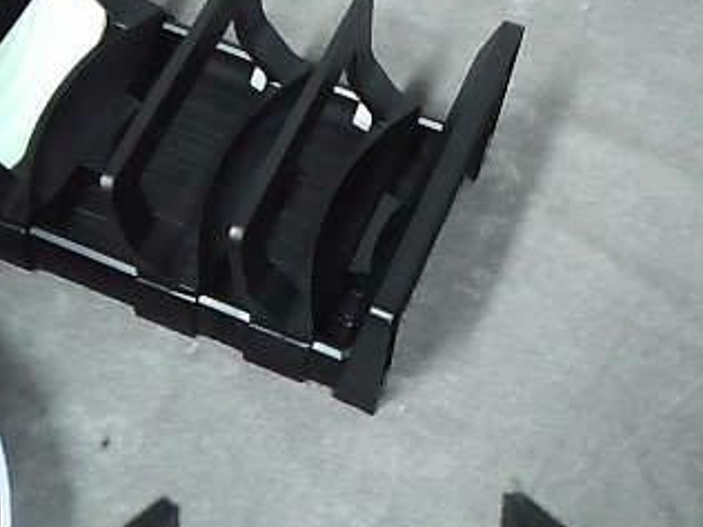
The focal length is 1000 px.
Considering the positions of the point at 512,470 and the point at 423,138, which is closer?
the point at 512,470

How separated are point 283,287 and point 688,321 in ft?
0.496

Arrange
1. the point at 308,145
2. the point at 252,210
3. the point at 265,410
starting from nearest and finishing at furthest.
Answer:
the point at 252,210 → the point at 265,410 → the point at 308,145

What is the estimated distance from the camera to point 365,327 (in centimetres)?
29.5

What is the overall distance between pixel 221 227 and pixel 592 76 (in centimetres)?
17.2

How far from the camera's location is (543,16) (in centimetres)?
43.3

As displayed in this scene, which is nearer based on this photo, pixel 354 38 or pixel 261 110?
pixel 354 38

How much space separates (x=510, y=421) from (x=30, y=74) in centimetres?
21.4

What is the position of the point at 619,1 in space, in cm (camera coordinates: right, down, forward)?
(11.6, -11.3, 43.9)

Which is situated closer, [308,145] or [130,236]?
[130,236]

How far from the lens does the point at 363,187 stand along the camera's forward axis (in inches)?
14.40

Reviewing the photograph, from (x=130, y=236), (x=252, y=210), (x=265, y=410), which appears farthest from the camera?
(x=265, y=410)

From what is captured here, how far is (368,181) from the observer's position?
36.7cm

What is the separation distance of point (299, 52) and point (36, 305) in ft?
0.491

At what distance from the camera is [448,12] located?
0.432 meters

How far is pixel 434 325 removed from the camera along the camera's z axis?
366 millimetres

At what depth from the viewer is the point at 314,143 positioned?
0.375 metres

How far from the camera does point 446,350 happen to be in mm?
361

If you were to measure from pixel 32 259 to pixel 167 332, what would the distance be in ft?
0.184

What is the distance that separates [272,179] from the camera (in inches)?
11.77

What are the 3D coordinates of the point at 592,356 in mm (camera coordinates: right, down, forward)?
(87, 34, 363)

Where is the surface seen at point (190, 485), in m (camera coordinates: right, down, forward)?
(-0.054, 0.075, 0.335)

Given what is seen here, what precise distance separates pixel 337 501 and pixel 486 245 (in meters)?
0.113
